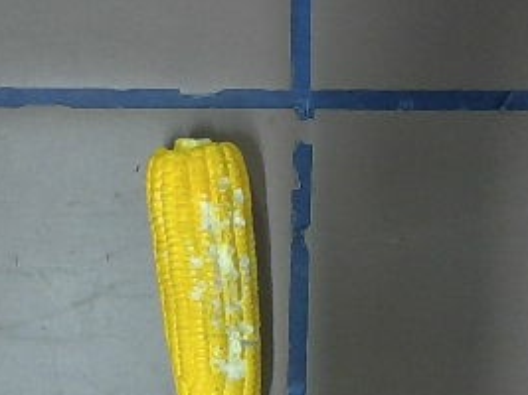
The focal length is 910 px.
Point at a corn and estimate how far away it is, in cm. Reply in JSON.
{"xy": [198, 180], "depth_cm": 44.8}
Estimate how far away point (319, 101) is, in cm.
47.0
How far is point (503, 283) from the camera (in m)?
0.48
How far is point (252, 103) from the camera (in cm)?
47.2
